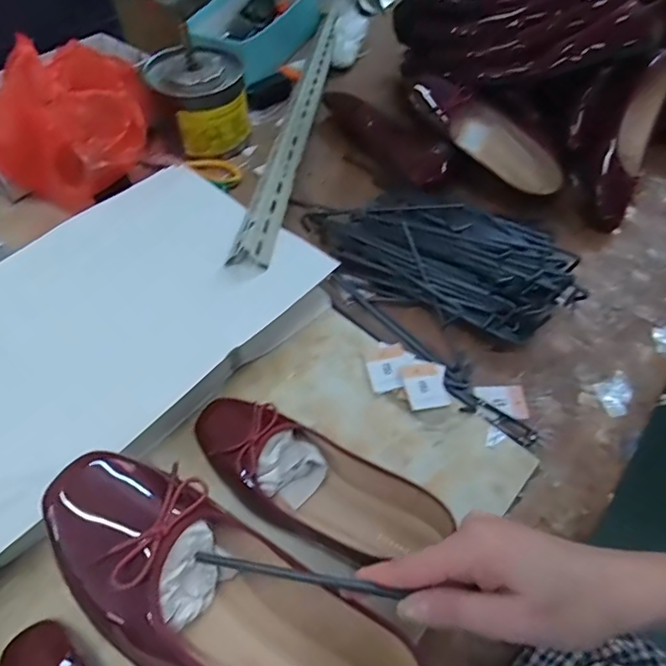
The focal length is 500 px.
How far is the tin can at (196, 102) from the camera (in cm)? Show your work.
Opposite edges: (197, 45), (197, 158)
Actual size across the view: about 16.9 cm
Size in pixels = 158 - 45 = 113 px
Depth = focal length * actual size / size in pixels = 500 * 16.9 / 113 = 74.8 cm
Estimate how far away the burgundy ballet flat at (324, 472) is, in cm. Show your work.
Opposite edges: (202, 409), (442, 540)
Actual size across the view: about 24.4 cm
Size in pixels = sqrt((442 - 202)^2 + (540 - 409)^2) = 273 px
Depth = focal length * actual size / size in pixels = 500 * 24.4 / 273 = 44.7 cm
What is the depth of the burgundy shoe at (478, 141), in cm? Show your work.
Opposite edges: (412, 81), (561, 188)
Actual size across the view: about 26.3 cm
Size in pixels = sqrt((561 - 412)^2 + (188 - 81)^2) = 183 px
Depth = focal length * actual size / size in pixels = 500 * 26.3 / 183 = 71.9 cm
